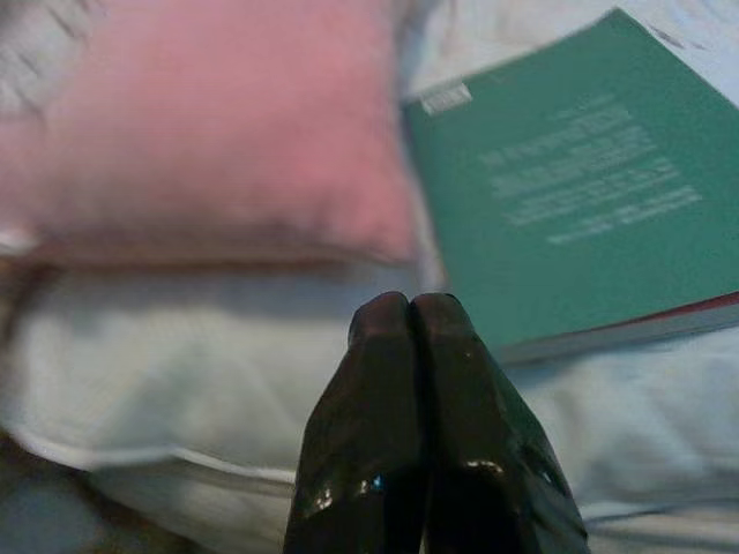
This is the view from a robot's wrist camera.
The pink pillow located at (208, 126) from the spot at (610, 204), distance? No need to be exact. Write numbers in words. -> Twenty-one centimetres.
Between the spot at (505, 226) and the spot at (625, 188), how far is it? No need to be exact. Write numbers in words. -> Seven centimetres.
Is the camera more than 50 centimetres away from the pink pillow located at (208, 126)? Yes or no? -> No.
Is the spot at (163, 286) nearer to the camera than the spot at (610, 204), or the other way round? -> The spot at (610, 204).
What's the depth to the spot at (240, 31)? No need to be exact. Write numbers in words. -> Twenty-five centimetres.
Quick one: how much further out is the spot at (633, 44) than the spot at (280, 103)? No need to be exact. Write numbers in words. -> Ten centimetres.
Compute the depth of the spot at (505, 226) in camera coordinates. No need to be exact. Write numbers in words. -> Twenty-six centimetres.
